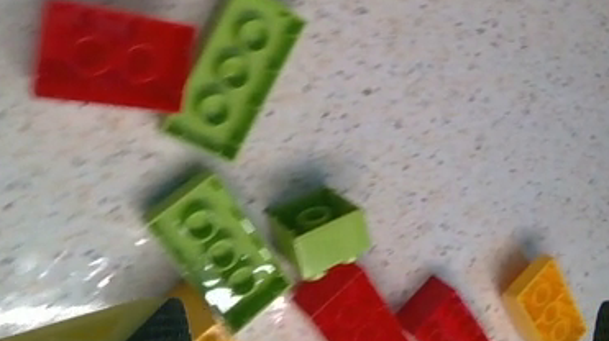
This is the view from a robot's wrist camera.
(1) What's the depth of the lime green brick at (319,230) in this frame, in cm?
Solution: 25.2
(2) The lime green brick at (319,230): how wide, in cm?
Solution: 3.7
